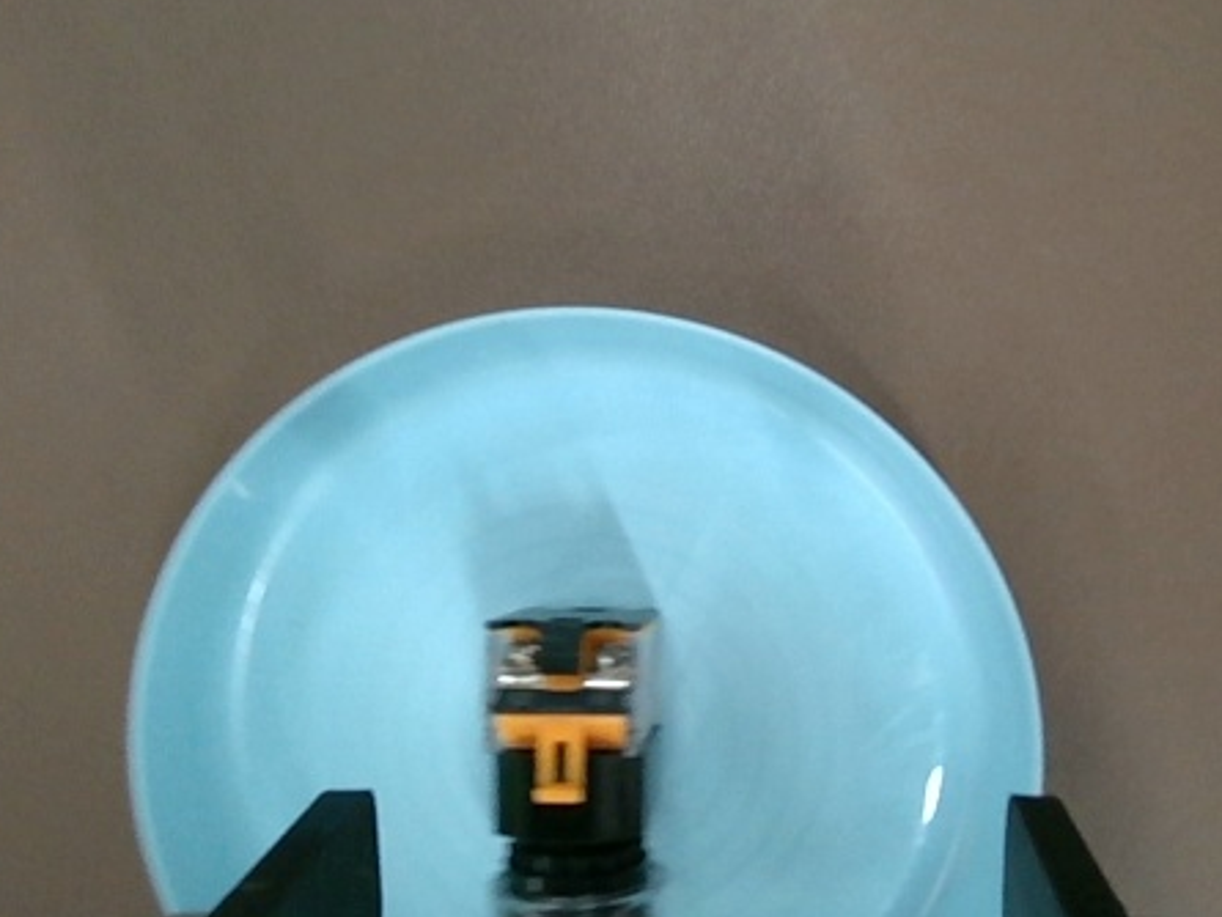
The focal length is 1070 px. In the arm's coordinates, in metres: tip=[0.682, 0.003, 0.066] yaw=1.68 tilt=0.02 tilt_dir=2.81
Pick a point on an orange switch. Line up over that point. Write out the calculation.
Orange switch: pixel (578, 792)
Where the gripper would land: (708, 718)
Error right in the picture ≈ -0.023 m
Error up in the picture ≈ -0.005 m
Picture right, in the arm's axes = (cos(yaw), sin(yaw)) = (cos(1.68), sin(1.68)) = (-0.109, 0.994)
Picture up, in the arm's axes = (-sin(yaw), cos(yaw)) = (-0.994, -0.109)
Move = error right × picture right + error up × picture up = -0.023 × (-0.109, 0.994) + (-0.005) × (-0.994, -0.109) = (0.007, -0.022) m
Goal = tip + move = (0.682, 0.003) + (0.007, -0.022) = (0.689, -0.019) m
Length of the move = √(0.007² + (-0.022)²) = 0.023 m
Lined up before moving (within 0.02 m)? 0.023 ≥ 0.02, so no
